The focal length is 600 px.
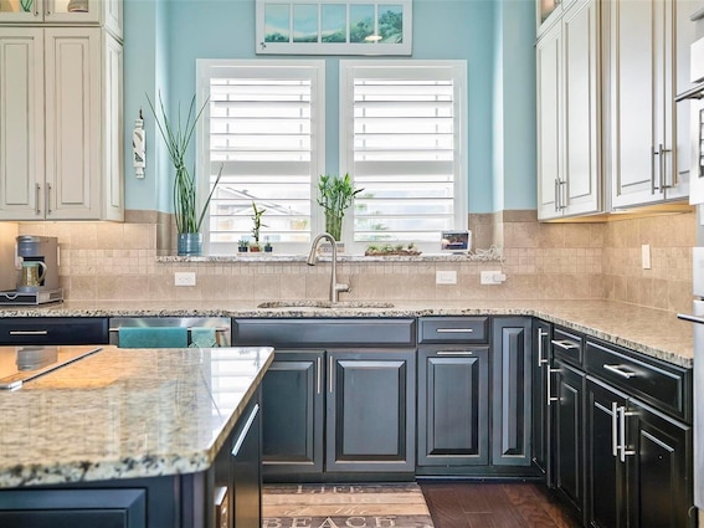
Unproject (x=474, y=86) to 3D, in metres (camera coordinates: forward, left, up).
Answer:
(3.96, -0.81, 1.16)

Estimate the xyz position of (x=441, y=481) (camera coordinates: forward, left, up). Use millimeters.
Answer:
(3223, -477, -1159)

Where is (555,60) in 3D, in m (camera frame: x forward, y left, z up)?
(3.36, -1.13, 1.13)

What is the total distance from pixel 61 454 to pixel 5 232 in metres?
3.12

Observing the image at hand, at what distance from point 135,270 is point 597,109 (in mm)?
2752

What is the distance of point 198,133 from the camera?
3.94 m

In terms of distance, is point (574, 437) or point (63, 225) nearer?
point (574, 437)

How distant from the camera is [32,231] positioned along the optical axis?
3724mm

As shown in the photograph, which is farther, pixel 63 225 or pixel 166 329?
pixel 63 225

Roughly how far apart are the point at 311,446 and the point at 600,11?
2552 millimetres

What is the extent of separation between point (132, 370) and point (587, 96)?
8.04ft

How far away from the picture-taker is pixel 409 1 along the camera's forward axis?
3.94 meters

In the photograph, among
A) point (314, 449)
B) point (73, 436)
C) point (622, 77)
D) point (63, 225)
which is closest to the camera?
point (73, 436)

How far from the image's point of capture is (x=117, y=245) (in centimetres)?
373

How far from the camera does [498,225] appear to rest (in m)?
3.83

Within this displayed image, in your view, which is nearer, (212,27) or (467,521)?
(467,521)

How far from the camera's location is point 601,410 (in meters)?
2.29

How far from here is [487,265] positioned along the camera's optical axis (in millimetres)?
3768

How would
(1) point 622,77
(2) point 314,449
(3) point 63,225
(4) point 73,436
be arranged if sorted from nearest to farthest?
(4) point 73,436 → (1) point 622,77 → (2) point 314,449 → (3) point 63,225

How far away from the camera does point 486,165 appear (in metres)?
3.98

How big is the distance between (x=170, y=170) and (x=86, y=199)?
25.5 inches

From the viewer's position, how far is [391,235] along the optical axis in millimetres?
3971

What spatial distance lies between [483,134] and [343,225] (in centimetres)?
110
